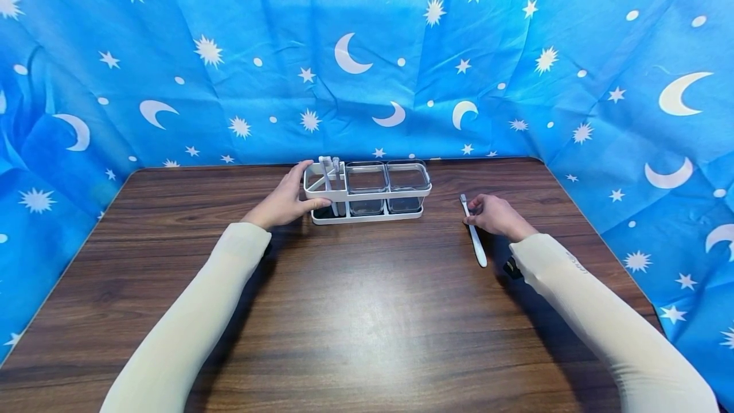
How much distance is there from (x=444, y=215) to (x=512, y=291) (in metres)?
0.196

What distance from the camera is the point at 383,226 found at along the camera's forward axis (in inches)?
21.40

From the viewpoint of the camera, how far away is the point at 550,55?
52.1 cm

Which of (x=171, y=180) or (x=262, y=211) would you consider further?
(x=171, y=180)

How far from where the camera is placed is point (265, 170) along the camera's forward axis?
0.653 meters

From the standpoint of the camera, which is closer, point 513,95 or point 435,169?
point 513,95

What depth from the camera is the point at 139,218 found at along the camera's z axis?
550mm

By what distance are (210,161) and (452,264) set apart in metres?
0.595

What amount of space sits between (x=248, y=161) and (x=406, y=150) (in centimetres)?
37.6

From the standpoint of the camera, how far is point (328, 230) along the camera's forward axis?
1.760 ft

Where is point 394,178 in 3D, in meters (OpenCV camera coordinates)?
(0.051, -0.071, 0.642)

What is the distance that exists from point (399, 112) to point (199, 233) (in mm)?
484

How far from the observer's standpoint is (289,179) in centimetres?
46.0

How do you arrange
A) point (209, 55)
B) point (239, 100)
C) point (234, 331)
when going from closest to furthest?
point (234, 331)
point (209, 55)
point (239, 100)

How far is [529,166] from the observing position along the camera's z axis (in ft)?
2.238

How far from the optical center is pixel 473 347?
408 millimetres

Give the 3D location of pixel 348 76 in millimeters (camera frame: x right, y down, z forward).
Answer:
(-44, -266, 504)

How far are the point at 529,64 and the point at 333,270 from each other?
1.881 feet

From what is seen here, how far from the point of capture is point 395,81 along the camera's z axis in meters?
0.511

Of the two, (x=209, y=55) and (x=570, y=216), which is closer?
(x=209, y=55)

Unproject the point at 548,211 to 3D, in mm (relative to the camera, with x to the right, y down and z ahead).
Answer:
(381, 13, 589)

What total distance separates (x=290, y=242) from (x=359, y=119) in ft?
1.032

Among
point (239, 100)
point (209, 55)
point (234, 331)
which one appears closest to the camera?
point (234, 331)
